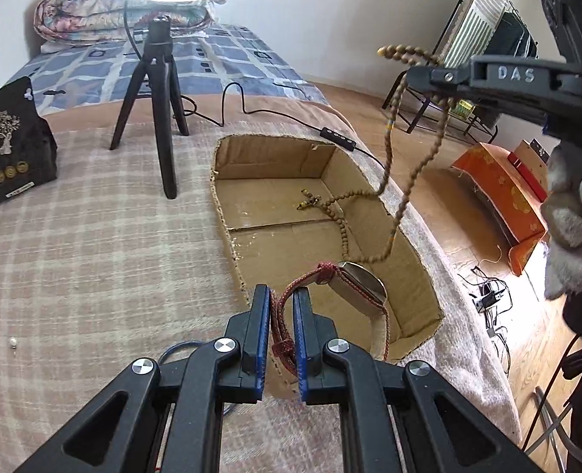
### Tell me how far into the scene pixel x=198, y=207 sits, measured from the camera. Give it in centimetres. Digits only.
28.6

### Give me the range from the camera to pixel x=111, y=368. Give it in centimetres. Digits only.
16.0

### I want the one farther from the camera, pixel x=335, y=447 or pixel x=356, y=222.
pixel x=356, y=222

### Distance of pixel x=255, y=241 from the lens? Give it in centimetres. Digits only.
27.5

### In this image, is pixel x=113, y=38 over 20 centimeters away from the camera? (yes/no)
yes

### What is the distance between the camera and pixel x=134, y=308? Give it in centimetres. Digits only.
19.7

